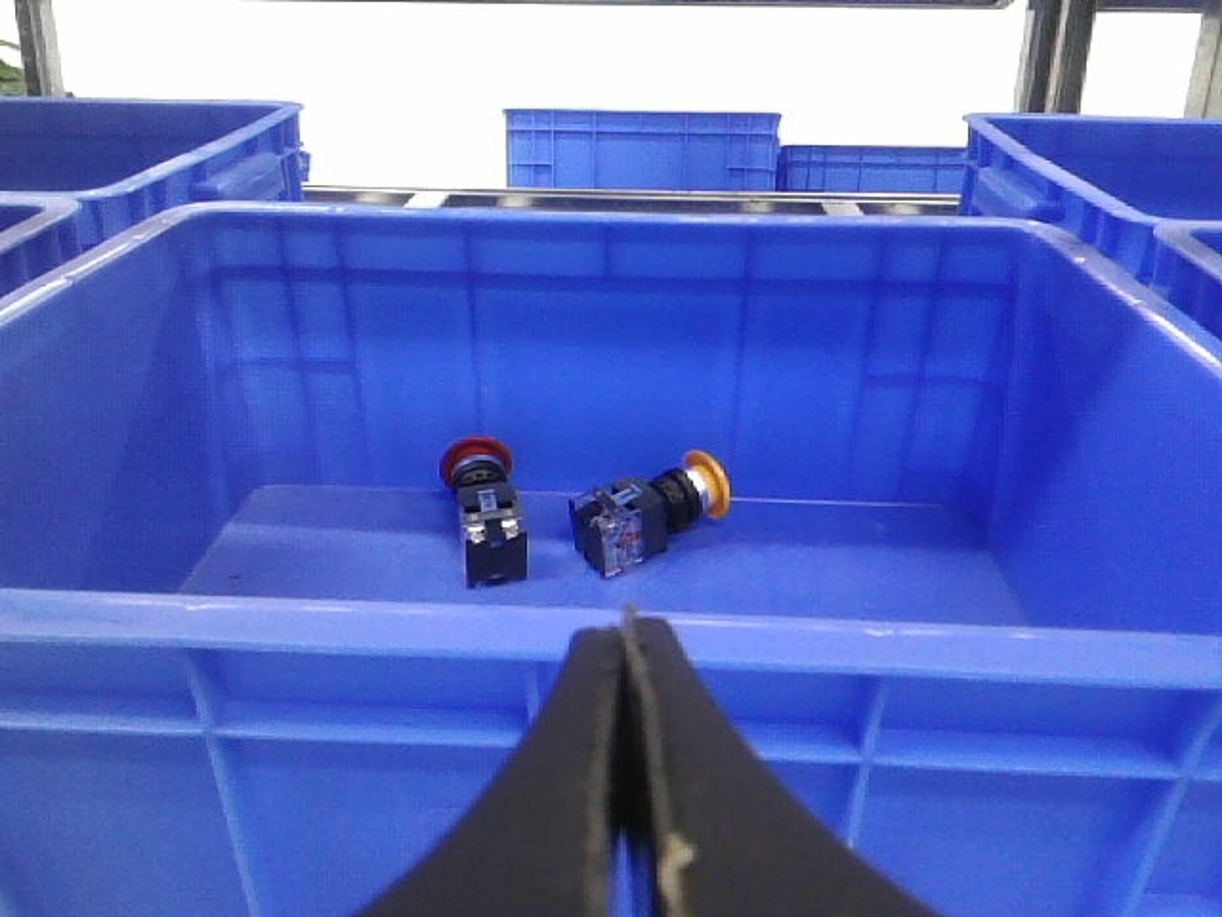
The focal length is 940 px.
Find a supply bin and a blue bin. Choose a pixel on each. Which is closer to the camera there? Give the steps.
Supply bin: at (1138, 167), depth ≈ 75.8 cm
Blue bin: at (680, 151), depth ≈ 147.2 cm
Compare the depths: 75.8 < 147.2
Closer: supply bin
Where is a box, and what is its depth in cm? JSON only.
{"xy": [902, 170], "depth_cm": 179.0}
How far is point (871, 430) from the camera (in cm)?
50.6
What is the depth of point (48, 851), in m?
0.228
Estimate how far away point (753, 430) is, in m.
0.509
